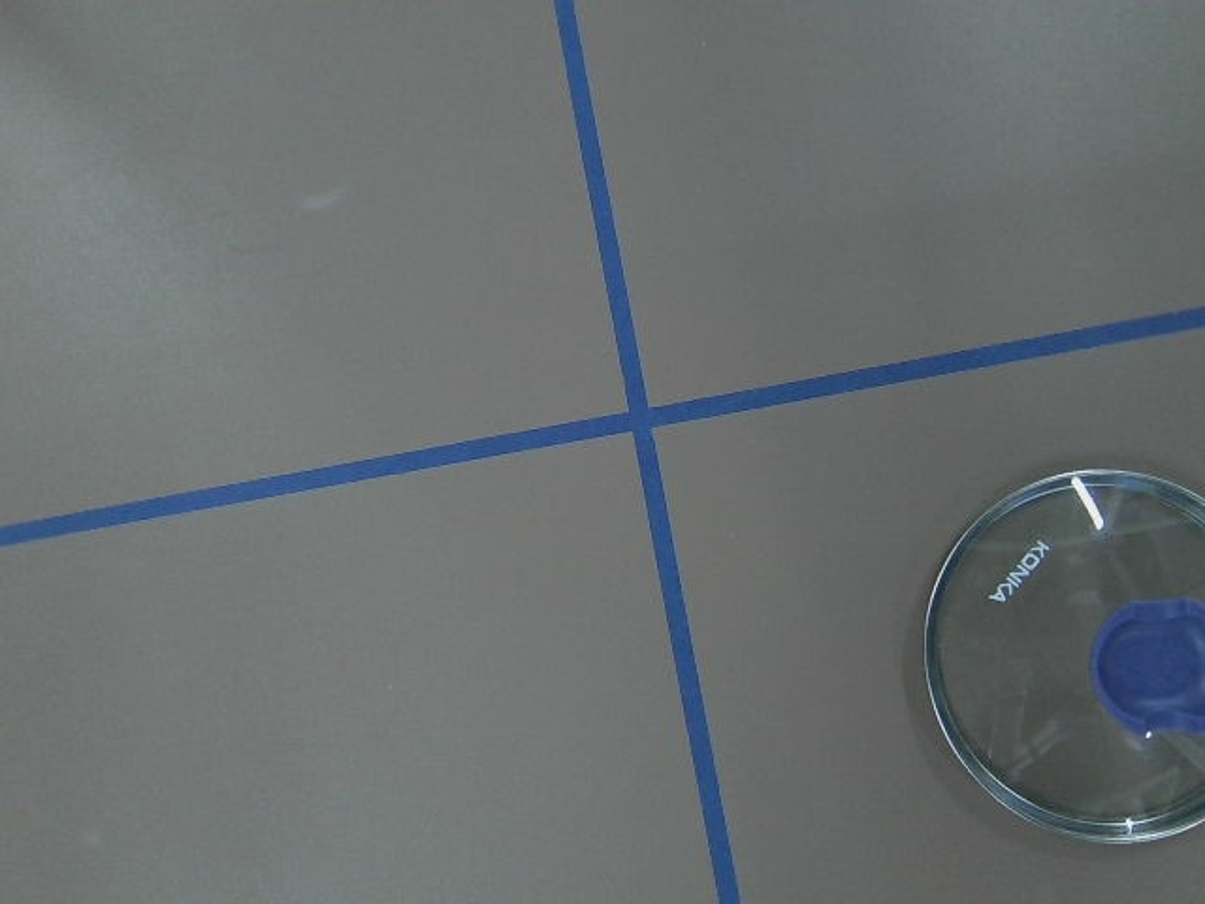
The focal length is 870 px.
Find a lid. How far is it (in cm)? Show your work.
Pixel: (1064, 629)
Endpoints: (1065, 475), (1065, 833)
Size in pixels = 833 - 475 = 358 px
Actual size ≈ 17.1 cm
Distance = focal length × actual size / size in pixels = 870 × 17.1 / 358 = 41.6 cm
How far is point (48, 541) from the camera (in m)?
0.456
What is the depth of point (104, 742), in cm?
44.6
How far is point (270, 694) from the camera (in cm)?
44.4
